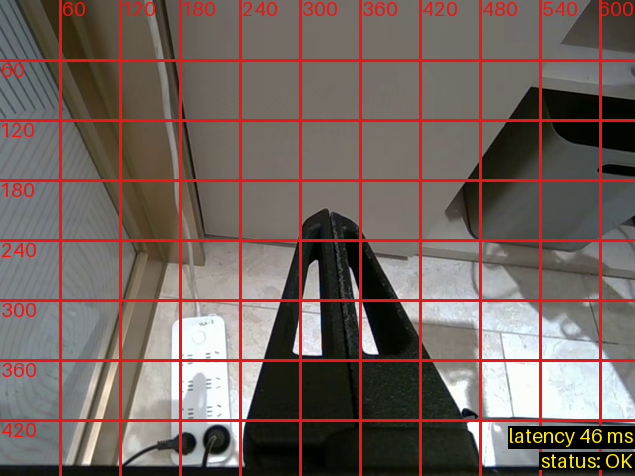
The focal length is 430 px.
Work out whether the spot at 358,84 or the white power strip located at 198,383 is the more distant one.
the white power strip located at 198,383
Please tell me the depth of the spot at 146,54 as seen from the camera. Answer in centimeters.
42.0 cm
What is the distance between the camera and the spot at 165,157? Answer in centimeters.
55.1 cm
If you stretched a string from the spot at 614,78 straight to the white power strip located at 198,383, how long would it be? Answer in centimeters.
69.7 cm
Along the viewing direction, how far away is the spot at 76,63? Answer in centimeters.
38.1 cm
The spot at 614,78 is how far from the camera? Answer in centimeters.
51.9 cm
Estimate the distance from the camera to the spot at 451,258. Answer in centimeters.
88.2 cm
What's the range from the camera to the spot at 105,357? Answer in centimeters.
60.0 cm
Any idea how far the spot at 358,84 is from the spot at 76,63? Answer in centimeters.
29.1 cm
